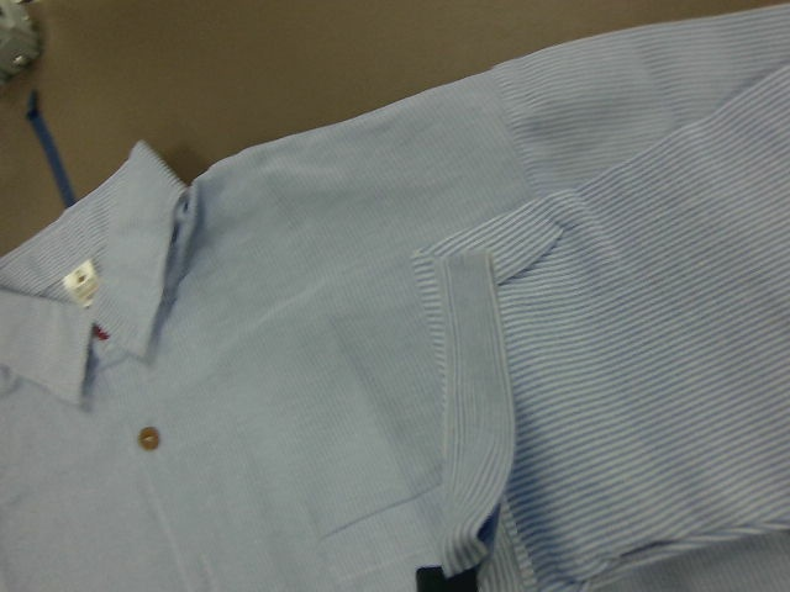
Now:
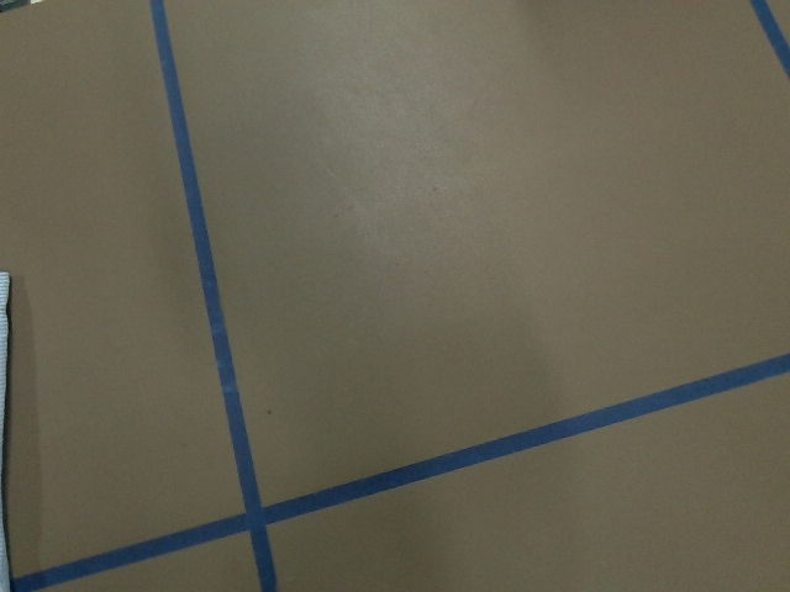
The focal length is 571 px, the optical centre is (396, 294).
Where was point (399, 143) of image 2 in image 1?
out of view
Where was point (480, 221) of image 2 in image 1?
out of view
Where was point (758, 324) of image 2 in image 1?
out of view
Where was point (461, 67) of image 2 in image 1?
out of view
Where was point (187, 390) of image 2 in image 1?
out of view
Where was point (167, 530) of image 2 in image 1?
out of view
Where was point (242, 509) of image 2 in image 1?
out of view
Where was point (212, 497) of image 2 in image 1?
out of view
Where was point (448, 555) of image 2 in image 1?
out of view
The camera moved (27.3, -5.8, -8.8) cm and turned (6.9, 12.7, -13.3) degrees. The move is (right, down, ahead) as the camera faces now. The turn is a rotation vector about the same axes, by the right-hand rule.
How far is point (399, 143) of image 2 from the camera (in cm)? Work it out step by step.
Same point in image 1: out of view, so can't triangulate
Estimated depth ≈ 38.0 cm
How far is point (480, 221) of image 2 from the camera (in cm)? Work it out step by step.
Same point in image 1: out of view, so can't triangulate
Estimated depth ≈ 36.3 cm
